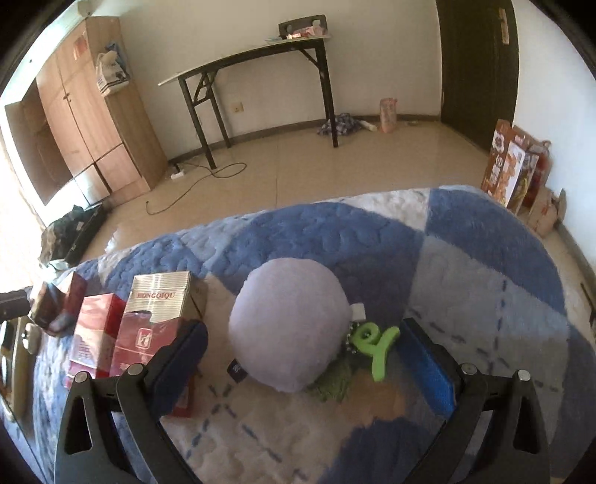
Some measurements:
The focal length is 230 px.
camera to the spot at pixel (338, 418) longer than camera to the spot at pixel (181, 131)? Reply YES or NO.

NO

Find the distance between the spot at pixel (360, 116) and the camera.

148.5 centimeters

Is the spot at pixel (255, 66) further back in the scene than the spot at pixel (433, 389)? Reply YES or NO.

YES

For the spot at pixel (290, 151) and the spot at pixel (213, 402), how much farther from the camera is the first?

121.8 centimeters

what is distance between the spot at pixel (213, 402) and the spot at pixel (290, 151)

139.7 centimeters

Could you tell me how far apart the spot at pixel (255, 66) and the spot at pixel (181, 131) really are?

75.6 centimeters

